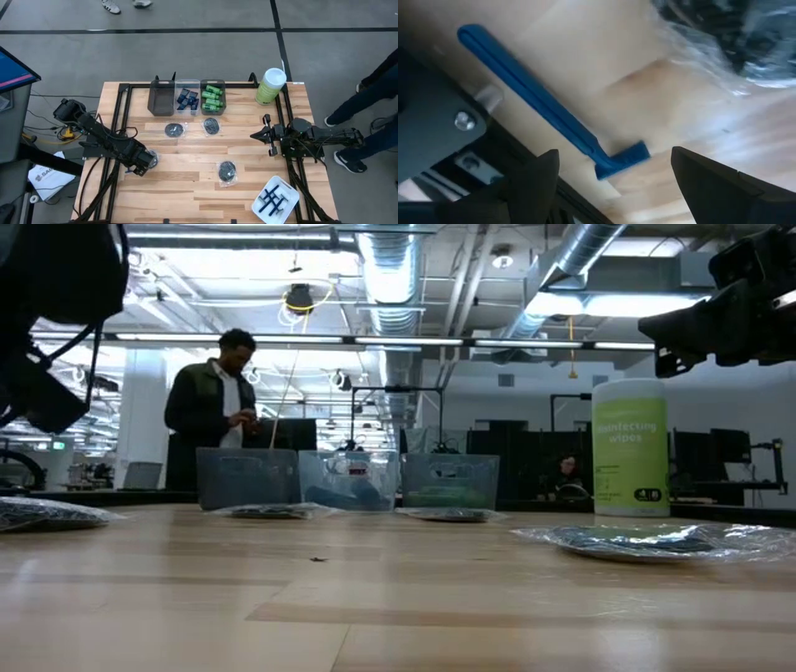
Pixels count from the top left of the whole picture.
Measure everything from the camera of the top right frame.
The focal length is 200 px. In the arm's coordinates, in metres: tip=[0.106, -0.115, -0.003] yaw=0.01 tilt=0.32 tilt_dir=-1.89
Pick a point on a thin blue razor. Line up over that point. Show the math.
Thin blue razor: pixel (544, 112)
Where the gripper would land: (618, 124)
Gap right in the picture ≈ -0.041 m
Gap up in the picture ≈ 0.016 m
Picture right, in the arm's axes = (cos(yaw), sin(yaw)) = (cos(0.01), sin(0.01)) = (1.000, 0.010)
Picture up, in the arm's axes = (-sin(yaw), cos(yaw)) = (-0.010, 1.000)
Move = gap right × picture right + gap up × picture up = -0.041 × (1.000, 0.010) + 0.016 × (-0.010, 1.000) = (-0.041, 0.016) m
Target = tip + move = (0.106, -0.115) + (-0.041, 0.016) = (0.065, -0.099) m
Length of the move = √((-0.041)² + 0.016²) = 0.044 m
Lined up before moving (within 0.02 m)? 0.044 ≥ 0.02, so no
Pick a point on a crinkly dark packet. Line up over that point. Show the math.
Crinkly dark packet: pixel (721, 37)
Where the gripper would land: (618, 124)
Gap right in the picture ≈ 0.040 m
Gap up in the picture ≈ 0.057 m
Picture right, in the arm's axes = (cos(yaw), sin(yaw)) = (cos(0.01), sin(0.01)) = (1.000, 0.010)
Picture up, in the arm's axes = (-sin(yaw), cos(yaw)) = (-0.010, 1.000)
Move = gap right × picture right + gap up × picture up = 0.040 × (1.000, 0.010) + 0.057 × (-0.010, 1.000) = (0.039, 0.057) m
Target = tip + move = (0.106, -0.115) + (0.039, 0.057) = (0.145, -0.058) m
Length of the move = √(0.039² + 0.057²) = 0.069 m
Lined up before moving (within 0.02 m)? 0.069 ≥ 0.02, so no
